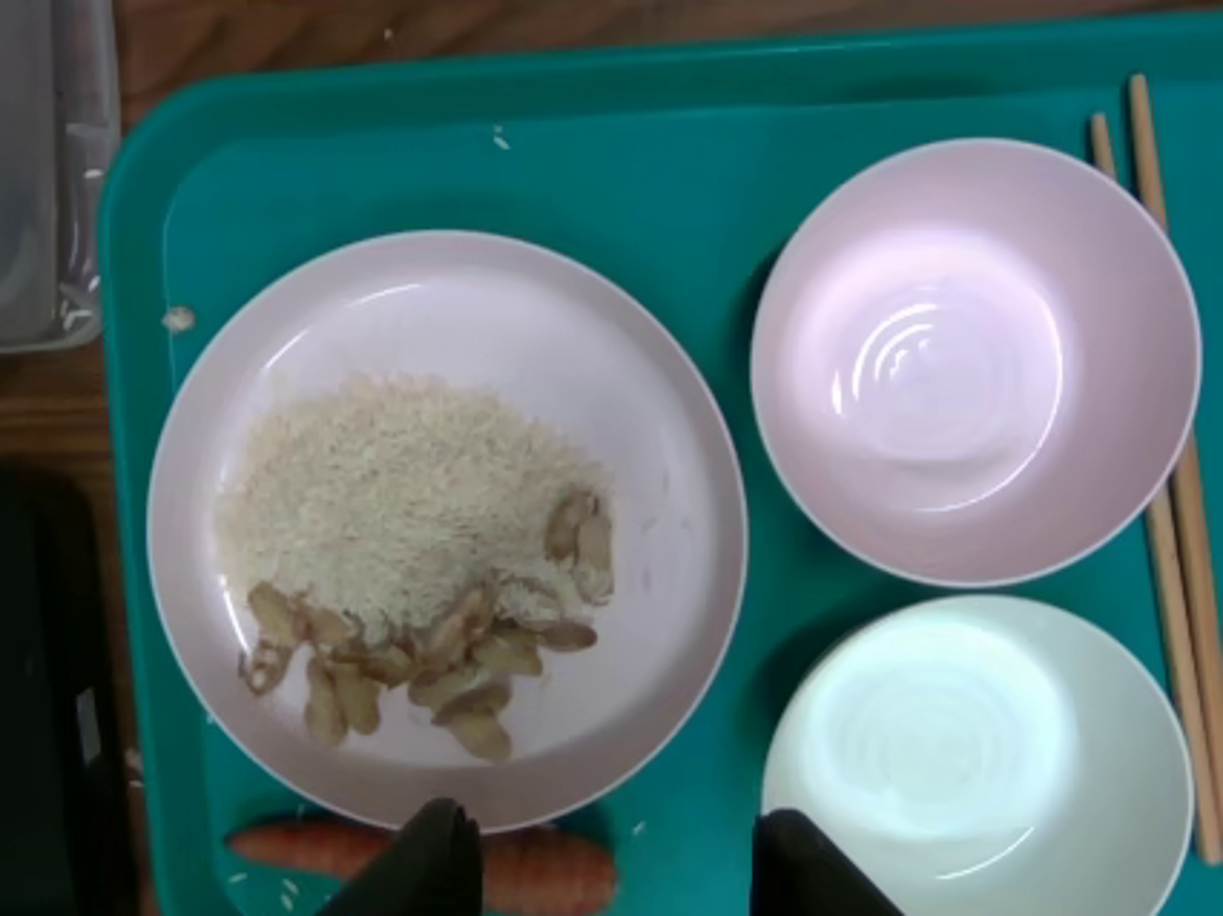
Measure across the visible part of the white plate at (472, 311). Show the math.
Physical size ~ 18.8 cm
Edges: (147, 531), (744, 531)
Size in the image = 744 - 147 = 597 px
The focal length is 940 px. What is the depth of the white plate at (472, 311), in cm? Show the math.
Distance = focal length * physical size / size in the image = 940 * 18.8 / 597 = 29.6 cm
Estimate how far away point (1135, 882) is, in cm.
26.9
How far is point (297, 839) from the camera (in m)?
0.305
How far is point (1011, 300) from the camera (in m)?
0.288
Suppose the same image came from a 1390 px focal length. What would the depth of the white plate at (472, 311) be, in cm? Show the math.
Distance = focal length * physical size / size in the image = 1390 * 18.8 / 597 = 43.8 cm
